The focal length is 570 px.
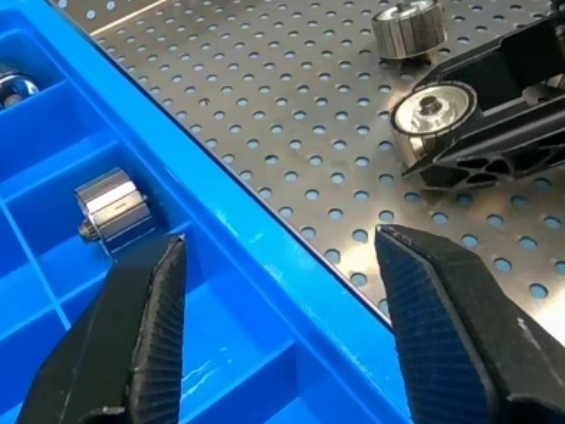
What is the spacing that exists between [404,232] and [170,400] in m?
0.050

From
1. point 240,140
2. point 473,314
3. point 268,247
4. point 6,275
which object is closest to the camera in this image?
point 473,314

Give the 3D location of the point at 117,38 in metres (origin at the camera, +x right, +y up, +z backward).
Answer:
(-0.116, 0.122, -0.379)

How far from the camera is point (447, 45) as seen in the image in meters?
0.341

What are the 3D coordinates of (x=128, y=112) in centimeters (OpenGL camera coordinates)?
(-6.3, 4.1, -22.5)

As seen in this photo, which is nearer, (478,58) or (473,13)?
(478,58)

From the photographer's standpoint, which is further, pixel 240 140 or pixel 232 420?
pixel 240 140

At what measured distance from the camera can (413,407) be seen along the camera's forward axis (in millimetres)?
94

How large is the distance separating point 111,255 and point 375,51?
20.8 cm

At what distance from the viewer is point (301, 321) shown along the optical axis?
16.7cm

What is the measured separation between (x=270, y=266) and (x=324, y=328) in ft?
0.081

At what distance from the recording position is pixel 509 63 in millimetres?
256

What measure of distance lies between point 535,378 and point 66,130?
0.263 meters

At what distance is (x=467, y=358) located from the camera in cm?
7.2

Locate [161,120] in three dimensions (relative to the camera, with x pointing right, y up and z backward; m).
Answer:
(-0.049, 0.037, -0.222)

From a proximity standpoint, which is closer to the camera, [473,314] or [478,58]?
[473,314]

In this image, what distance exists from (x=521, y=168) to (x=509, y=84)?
46mm

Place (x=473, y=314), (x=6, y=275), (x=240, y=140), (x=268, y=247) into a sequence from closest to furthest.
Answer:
(x=473, y=314) → (x=268, y=247) → (x=6, y=275) → (x=240, y=140)

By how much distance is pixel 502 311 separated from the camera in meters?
0.077

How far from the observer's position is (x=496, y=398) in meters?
0.068

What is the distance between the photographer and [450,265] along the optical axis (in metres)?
0.086

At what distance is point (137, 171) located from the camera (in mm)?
238

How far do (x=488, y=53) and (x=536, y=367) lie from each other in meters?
0.215
